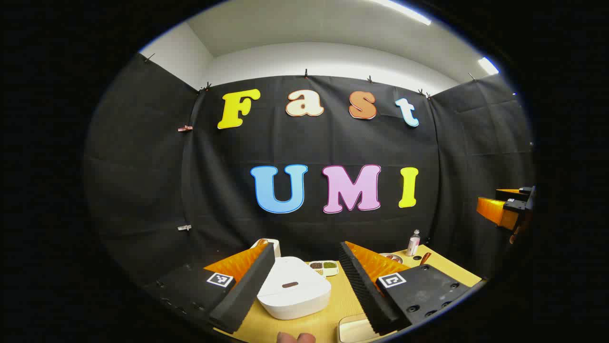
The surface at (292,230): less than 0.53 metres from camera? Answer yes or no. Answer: no
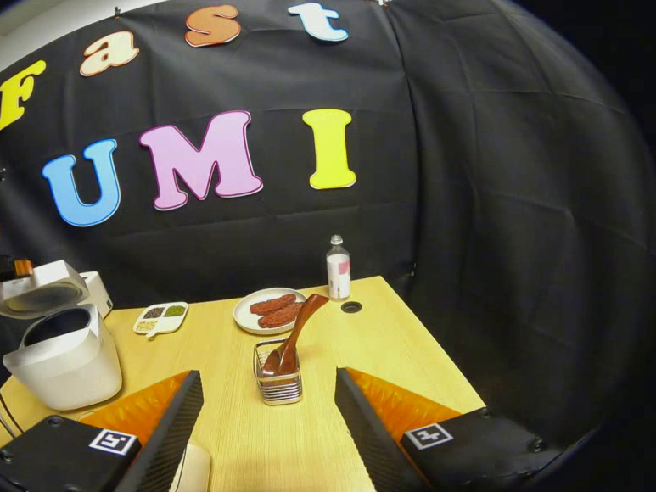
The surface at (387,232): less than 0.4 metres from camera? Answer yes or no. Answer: no
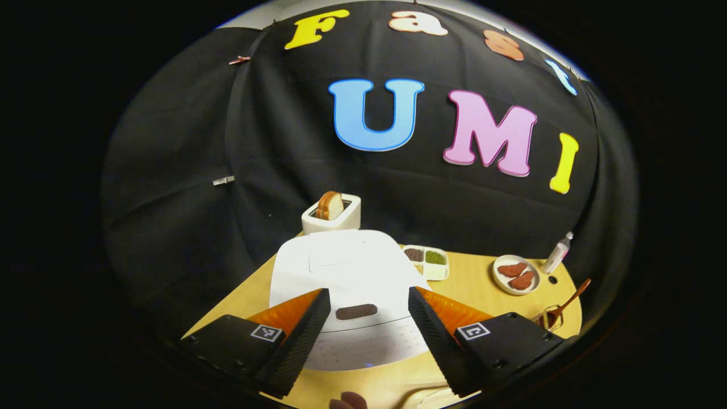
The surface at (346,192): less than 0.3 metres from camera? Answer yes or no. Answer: no
